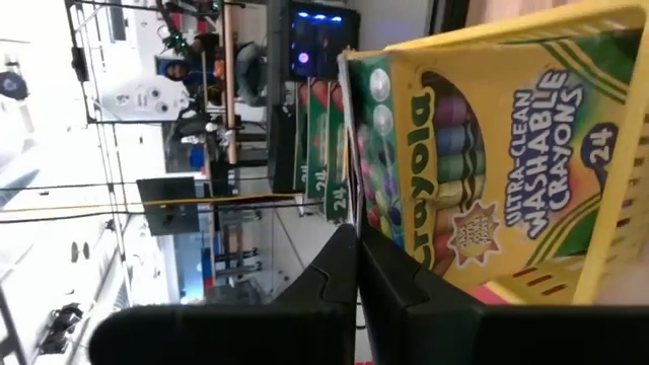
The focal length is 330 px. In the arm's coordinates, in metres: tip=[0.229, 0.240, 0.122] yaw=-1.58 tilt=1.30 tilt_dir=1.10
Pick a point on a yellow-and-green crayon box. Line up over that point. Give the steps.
Yellow-and-green crayon box: pixel (477, 152)
Going straight down, the gripper lands at: (446, 240)
Error right in the picture ~ 0.011 m
Error up in the picture ~ 0.030 m
Picture right, in the arm's axes = (cos(yaw), sin(yaw)) = (cos(-1.58), sin(-1.58)) = (-0.009, -1.000)
Picture up, in the arm's axes = (-sin(yaw), cos(yaw)) = (1.000, -0.009)
Move = error right * picture right + error up * picture up = 0.011 * (-0.009, -1.000) + 0.030 * (1.000, -0.009) = (0.030, -0.011) m
Target = tip + move = (0.229, 0.240) + (0.030, -0.011) = (0.259, 0.229) m
Distance to move = sqrt(0.030**2 + (-0.011)**2) = 0.032 m
Already lined up (within 0.02 m)? 0.032 >= 0.02, so no
